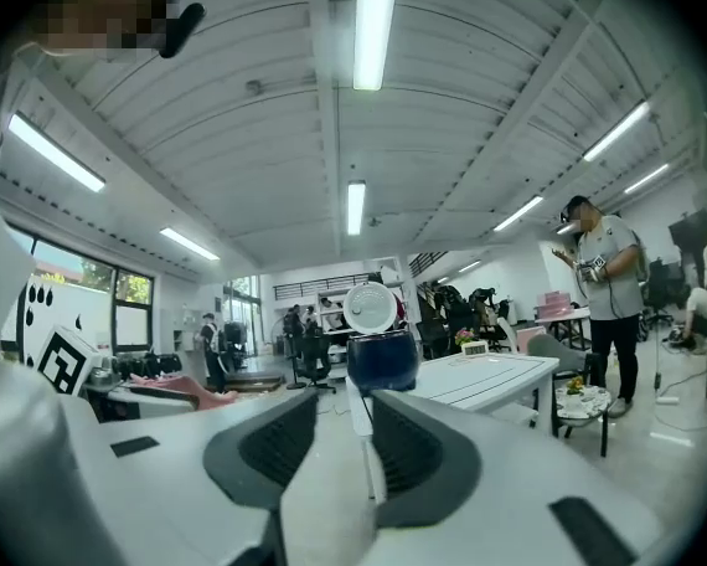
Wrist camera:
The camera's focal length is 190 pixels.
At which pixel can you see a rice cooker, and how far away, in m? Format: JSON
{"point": [381, 358], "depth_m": 0.61}
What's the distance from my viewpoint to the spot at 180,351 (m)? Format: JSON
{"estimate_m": 2.75}
